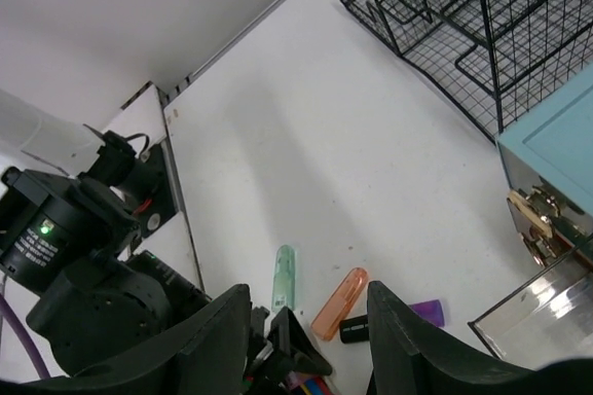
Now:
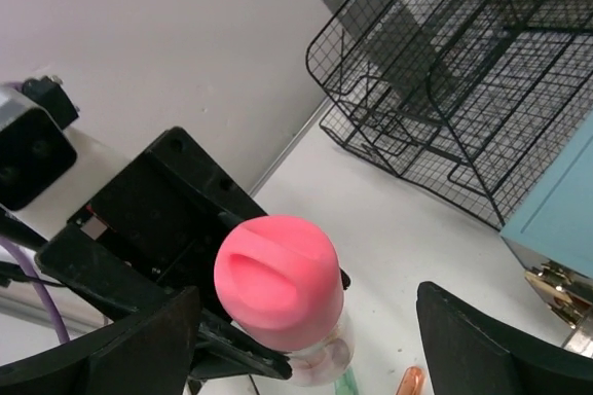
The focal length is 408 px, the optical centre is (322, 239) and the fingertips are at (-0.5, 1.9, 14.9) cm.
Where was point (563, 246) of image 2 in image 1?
[568, 170]
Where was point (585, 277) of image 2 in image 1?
[579, 212]
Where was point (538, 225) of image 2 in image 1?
[544, 139]
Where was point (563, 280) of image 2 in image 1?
[551, 210]
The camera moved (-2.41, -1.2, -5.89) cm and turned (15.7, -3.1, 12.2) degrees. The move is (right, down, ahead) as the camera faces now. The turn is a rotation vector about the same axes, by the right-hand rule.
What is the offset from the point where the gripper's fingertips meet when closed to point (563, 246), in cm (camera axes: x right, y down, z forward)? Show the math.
Match in image 1: (568, 170)
Lens distortion: small
Without the rotation = (568, 170) rotated by (-15.7, 3.1, -12.2) degrees = (583, 228)
Disparity in x = 583 - 563 = 20 px
Pixels from centre = 583 - 322 = 261 px
Depth = (focal length * move right - pixels from centre * move ahead) / disparity = (408 * (-2.41) - 261 * (-5.89)) / 20 = (-983.28 - (-1537.29)) / 20 = 554.01 / 20 = 27.7 cm
Right of the camera: about 16.6 cm
Down from the camera: about 0.5 cm
Offset = (right, down, depth) - fingertips = (16.6, 0.5, 27.7) - (-0.5, 1.9, 14.9) = (17.1, -1.4, 12.8) cm
Would the fingertips close on that exact spot? no
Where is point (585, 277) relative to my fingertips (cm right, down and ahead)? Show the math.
Match in image 1: (579, 212)
Lens distortion: small
Without the rotation = (579, 212) rotated by (-15.7, 3.1, -12.2) degrees = (611, 266)
Disparity in x = 611 - 585 = 26 px
Pixels from centre = 611 - 322 = 289 px
Depth = (focal length * move right - pixels from centre * move ahead) / disparity = (408 * (-2.41) - 289 * (-5.89)) / 26 = (-983.28 - (-1702.21)) / 26 = 718.93 / 26 = 27.7 cm
Right of the camera: about 18.1 cm
Down from the camera: about 2.6 cm
Offset = (right, down, depth) - fingertips = (18.1, 2.6, 27.7) - (-0.5, 1.9, 14.9) = (18.6, 0.7, 12.8) cm
Would the fingertips close on that exact spot? no
